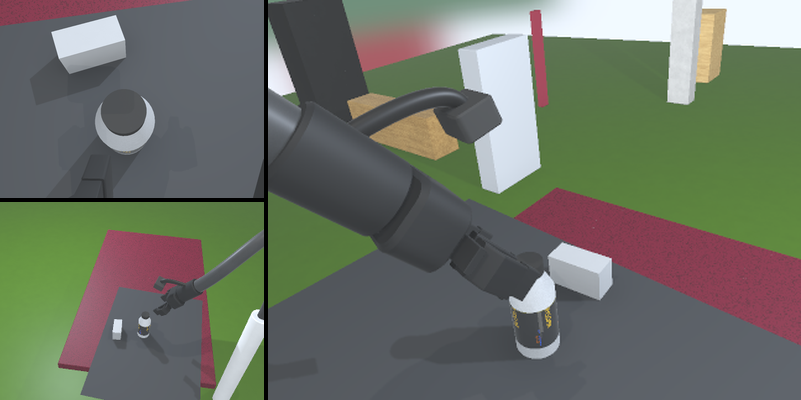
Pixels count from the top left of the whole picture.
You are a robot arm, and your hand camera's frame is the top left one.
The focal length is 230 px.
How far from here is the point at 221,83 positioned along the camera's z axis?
272mm

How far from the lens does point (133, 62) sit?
0.916ft

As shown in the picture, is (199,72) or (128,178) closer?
(128,178)

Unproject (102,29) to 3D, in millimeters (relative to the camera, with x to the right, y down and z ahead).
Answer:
(-31, -74, 245)

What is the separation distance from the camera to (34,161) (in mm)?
247

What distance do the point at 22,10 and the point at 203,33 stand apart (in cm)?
23.6

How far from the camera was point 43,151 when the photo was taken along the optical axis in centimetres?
25.0

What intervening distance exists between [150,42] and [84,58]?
0.087m

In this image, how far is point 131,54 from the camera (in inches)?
11.12

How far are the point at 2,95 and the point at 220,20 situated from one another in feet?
0.937

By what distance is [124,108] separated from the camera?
0.491ft

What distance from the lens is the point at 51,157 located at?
9.79 inches

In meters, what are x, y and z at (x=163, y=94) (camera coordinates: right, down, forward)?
(0.038, -0.006, 0.268)

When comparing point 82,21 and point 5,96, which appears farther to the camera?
point 82,21

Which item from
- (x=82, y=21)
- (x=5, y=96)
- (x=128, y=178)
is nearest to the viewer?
(x=128, y=178)

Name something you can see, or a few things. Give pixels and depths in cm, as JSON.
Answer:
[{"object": "block", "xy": [90, 44], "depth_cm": 24.0}, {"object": "bottle", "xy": [125, 121], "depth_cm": 14.7}]

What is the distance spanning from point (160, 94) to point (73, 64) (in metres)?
0.104

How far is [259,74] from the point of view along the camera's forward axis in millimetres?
275
